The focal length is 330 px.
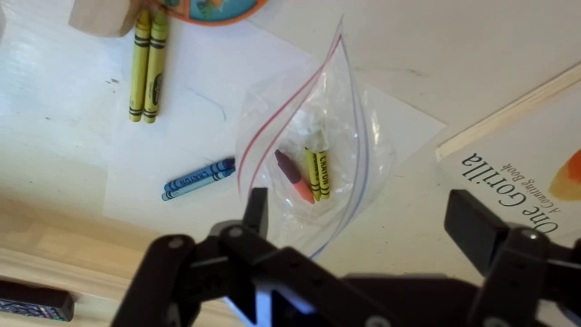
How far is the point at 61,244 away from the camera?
1.267ft

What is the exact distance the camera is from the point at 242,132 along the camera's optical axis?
0.843 ft

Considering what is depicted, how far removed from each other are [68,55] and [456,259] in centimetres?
40.4

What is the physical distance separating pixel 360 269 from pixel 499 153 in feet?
0.751

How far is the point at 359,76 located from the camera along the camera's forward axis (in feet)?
0.696

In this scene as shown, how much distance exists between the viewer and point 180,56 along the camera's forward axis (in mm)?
213

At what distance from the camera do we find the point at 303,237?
365mm

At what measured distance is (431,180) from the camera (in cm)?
27.9

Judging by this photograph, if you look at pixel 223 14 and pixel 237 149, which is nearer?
pixel 223 14

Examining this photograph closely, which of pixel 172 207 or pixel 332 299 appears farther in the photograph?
pixel 172 207

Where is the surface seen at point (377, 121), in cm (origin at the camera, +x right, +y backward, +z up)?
(6.0, -23.8, 3.1)

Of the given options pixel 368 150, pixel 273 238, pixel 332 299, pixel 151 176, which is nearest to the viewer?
pixel 332 299

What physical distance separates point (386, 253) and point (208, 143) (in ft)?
0.773

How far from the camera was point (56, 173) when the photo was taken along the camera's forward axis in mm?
316

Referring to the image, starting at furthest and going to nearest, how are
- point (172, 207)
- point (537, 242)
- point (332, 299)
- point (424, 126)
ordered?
point (172, 207) → point (424, 126) → point (537, 242) → point (332, 299)

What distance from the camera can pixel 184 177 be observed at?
0.300m

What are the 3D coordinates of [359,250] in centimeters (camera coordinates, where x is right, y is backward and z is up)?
(7.5, -37.5, -9.6)

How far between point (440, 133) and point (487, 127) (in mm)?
29

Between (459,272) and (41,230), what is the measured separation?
1.602 ft

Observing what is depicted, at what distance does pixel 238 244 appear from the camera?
10.8 centimetres

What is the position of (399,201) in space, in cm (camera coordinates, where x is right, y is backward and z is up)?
(9.7, -30.5, -3.4)

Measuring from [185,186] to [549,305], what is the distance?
1.499ft

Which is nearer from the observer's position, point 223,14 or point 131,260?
point 223,14
